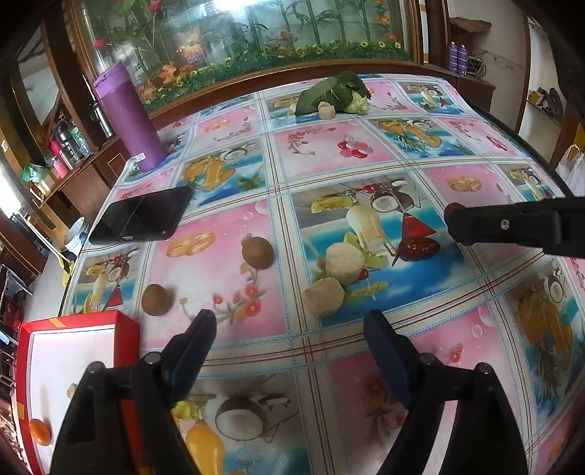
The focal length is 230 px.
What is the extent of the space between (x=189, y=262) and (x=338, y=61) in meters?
1.224

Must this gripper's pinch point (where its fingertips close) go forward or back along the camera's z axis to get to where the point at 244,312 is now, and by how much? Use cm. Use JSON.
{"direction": "forward", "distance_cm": 1.9}

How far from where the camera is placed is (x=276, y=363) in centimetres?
12.6

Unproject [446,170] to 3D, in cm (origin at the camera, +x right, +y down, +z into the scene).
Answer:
(17.7, -9.2, 19.6)

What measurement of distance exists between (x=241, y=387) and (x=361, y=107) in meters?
0.379

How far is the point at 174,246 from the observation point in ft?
0.658

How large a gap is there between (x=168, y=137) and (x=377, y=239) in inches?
18.84

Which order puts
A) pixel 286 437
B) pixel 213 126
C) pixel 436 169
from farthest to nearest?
pixel 213 126 → pixel 436 169 → pixel 286 437

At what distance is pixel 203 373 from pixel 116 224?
0.231 meters

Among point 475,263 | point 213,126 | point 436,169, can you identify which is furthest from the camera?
point 213,126

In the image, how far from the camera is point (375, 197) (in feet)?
0.617

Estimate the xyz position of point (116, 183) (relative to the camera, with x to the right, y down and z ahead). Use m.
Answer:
(-0.325, -0.129, 0.316)

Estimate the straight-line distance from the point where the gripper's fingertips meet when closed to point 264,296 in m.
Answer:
0.030

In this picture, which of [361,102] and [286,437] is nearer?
[286,437]

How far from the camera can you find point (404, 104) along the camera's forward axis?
0.322 meters

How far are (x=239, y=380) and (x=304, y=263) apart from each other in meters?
0.094

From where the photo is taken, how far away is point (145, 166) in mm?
326

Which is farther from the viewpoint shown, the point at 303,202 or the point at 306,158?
the point at 306,158

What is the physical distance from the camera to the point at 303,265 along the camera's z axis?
163 mm

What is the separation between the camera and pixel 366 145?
242 millimetres

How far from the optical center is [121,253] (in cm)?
21.6

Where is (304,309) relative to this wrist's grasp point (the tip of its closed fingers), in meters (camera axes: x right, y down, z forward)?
(0.010, 0.003, 0.013)

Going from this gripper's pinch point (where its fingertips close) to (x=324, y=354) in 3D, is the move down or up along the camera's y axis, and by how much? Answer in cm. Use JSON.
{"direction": "down", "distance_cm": 2.7}

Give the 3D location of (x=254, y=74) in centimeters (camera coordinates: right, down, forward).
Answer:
(-17.2, -88.5, 85.2)

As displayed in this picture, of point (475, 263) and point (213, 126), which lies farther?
point (213, 126)

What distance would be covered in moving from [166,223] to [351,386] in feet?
0.728

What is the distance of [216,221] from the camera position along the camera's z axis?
0.682 feet
